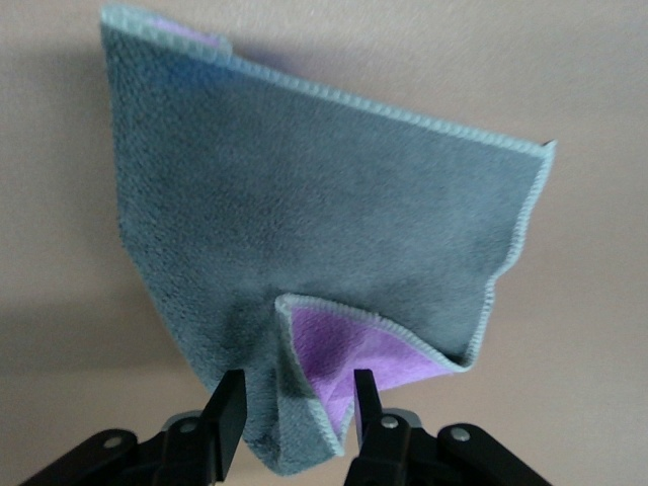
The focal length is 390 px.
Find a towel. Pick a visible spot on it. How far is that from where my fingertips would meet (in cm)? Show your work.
Where the fingertips would meet: pixel (300, 387), depth ≈ 16.4 cm
Towel: pixel (318, 232), depth ≈ 16.9 cm
Forward = object depth - fingertip depth = 16.9 - 16.4 = 0.5 cm
Right of the fingertips ≈ 0.7 cm
Down from the fingertips ≈ -6.5 cm
Distance = √(forward² + right² + down²) = √(0.5² + 0.7² + (-6.5)²) = 6.6 cm
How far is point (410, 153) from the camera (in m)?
0.166
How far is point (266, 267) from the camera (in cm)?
16.5
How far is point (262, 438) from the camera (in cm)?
20.0
